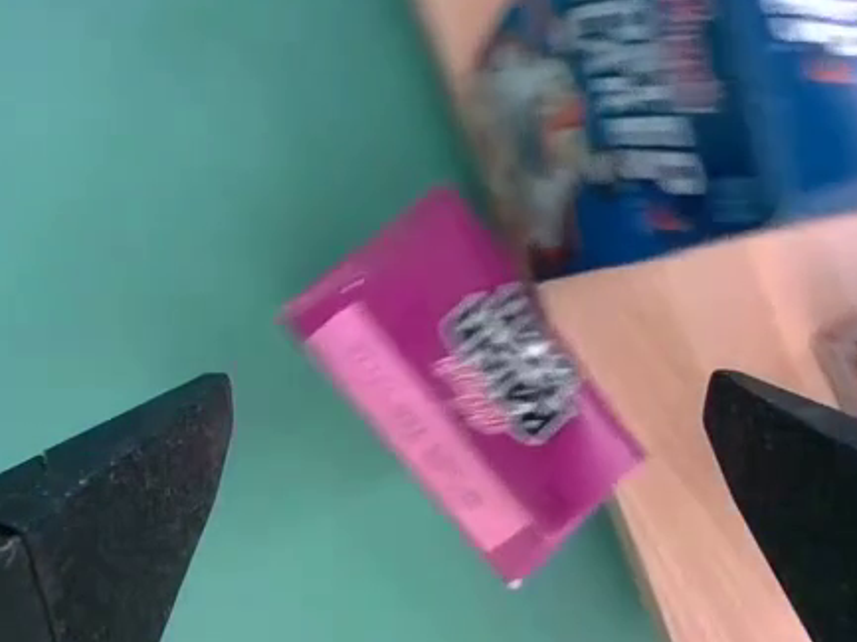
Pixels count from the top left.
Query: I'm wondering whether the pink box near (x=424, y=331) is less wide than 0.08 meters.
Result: yes
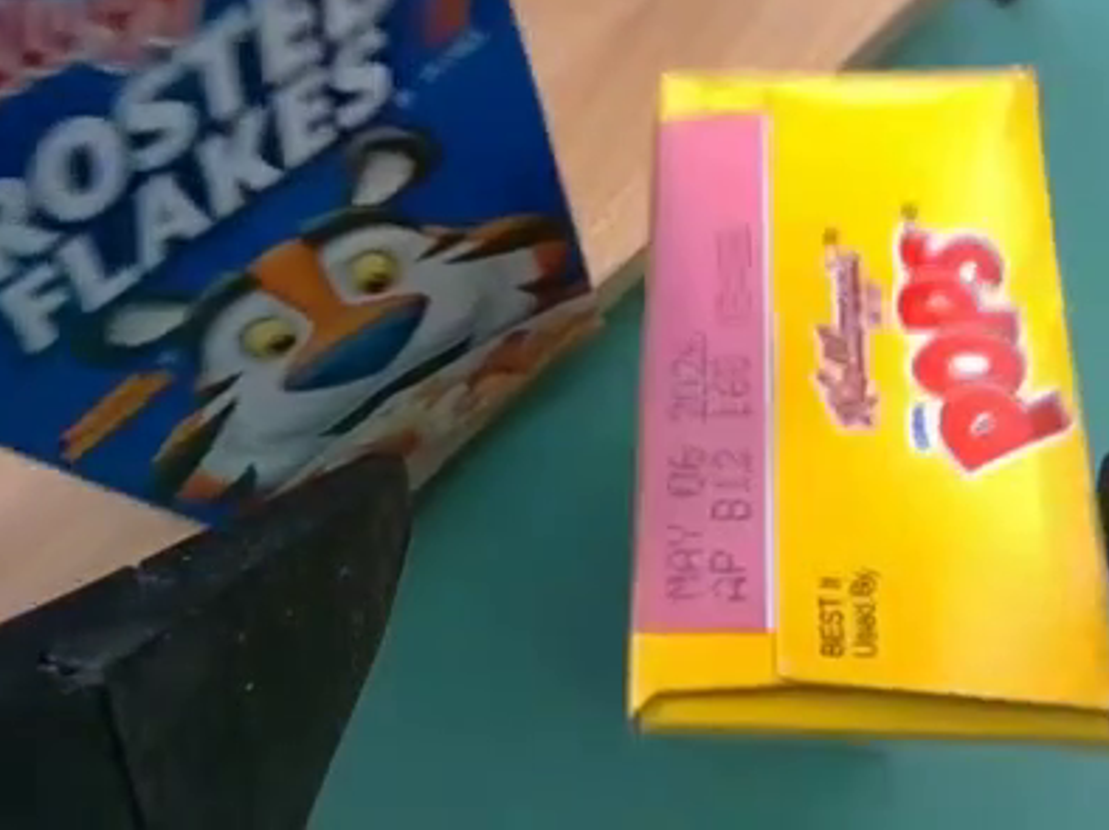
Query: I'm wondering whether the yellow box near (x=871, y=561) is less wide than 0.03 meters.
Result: no
